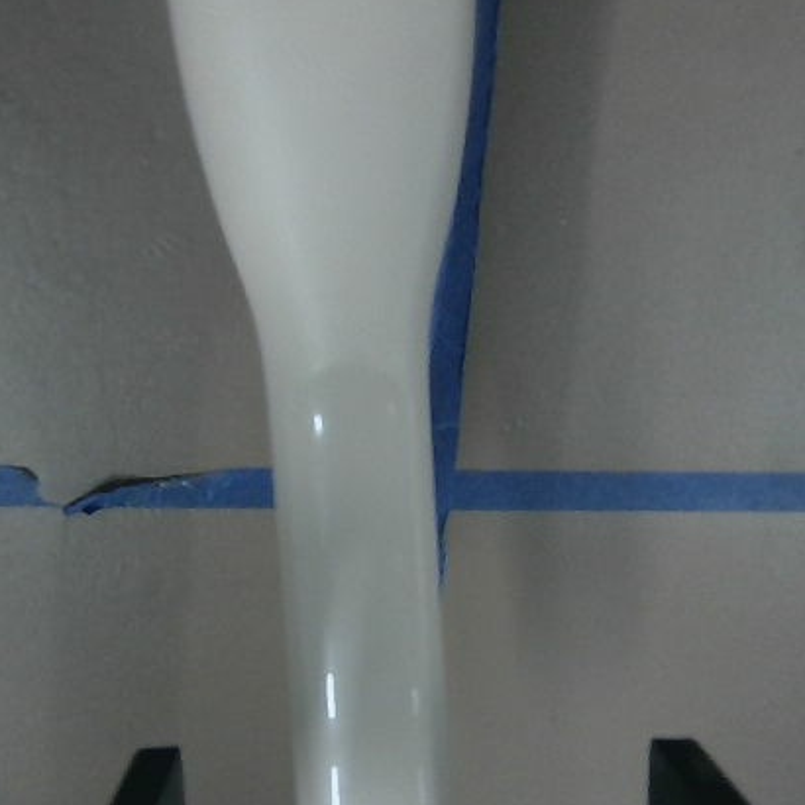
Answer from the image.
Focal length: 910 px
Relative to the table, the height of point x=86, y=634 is 0.000 metres.
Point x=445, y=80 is 0.050 metres above the table.
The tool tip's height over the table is 0.056 metres.
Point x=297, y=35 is 0.052 metres above the table.
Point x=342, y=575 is 0.065 metres above the table.
